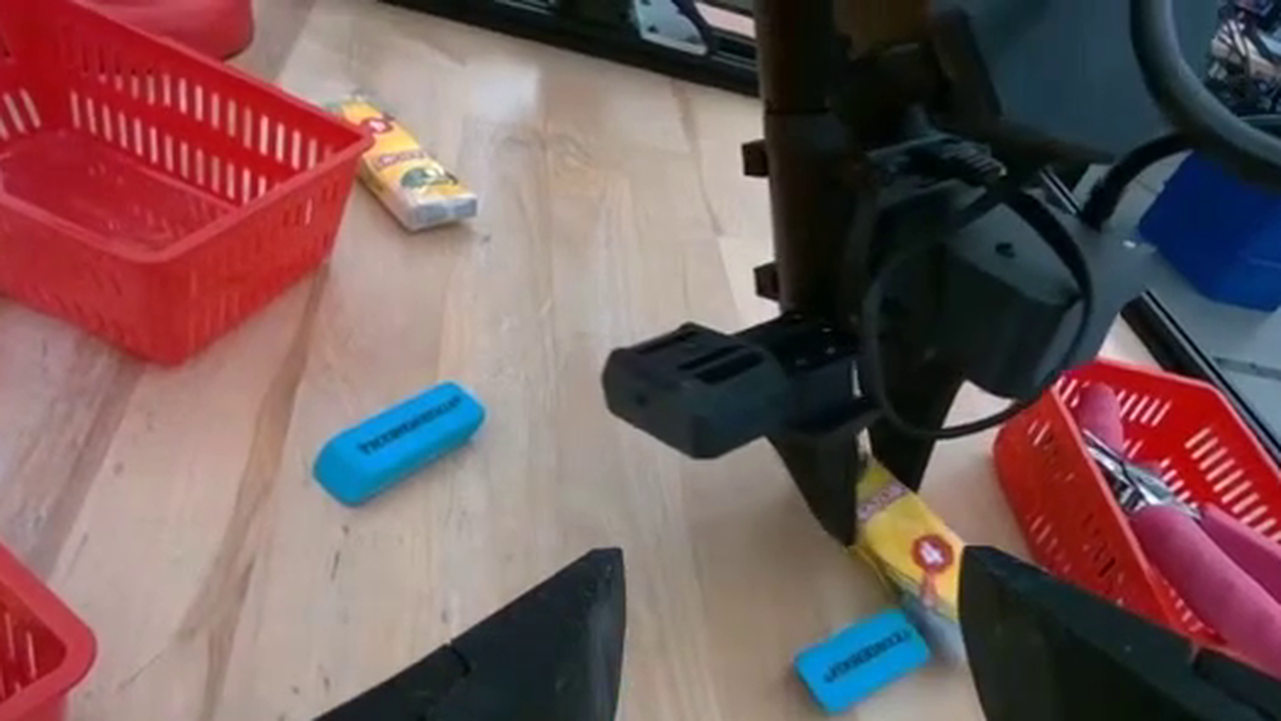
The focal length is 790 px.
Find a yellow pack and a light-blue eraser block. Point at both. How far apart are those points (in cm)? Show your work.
Yellow pack: at (410, 181), depth: about 36.0 cm
Light-blue eraser block: at (427, 425), depth: about 27.5 cm
Difference across the image: about 12.0 cm
Depth difference = 36.0 - 27.5 = 8.5 cm
Straight-line distance = sqrt(difference across the image^2 + depth difference^2) = sqrt(12.0^2 + 8.5^2) = 14.7 cm
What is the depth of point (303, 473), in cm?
26.0
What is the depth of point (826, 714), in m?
0.260
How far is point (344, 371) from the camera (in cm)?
29.5
